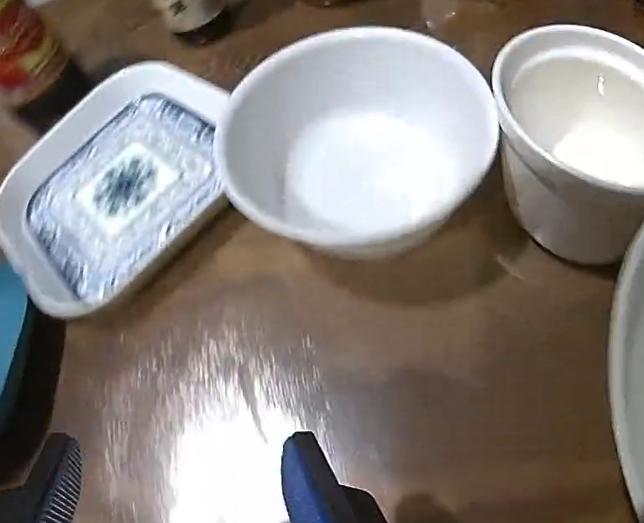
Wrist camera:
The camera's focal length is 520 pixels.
The vector from the cup seen at [599, 139] to the white bowl seen at [359, 139] has a length of 115 mm.
The vector from the point at [321, 55] to the desk seen at [246, 373] has a length of 149 mm.
The vector from the point at [28, 60] to the point at [463, 383] has a length of 308 mm.
The vector from the point at [7, 414] to the point at [373, 54] has a length of 243 mm.
The vector from the point at [111, 353] to the point at [453, 105] has a length of 194 mm.
Compared with the cup seen at [599, 139], the white bowl seen at [359, 139] is farther from the lens by 49 mm.
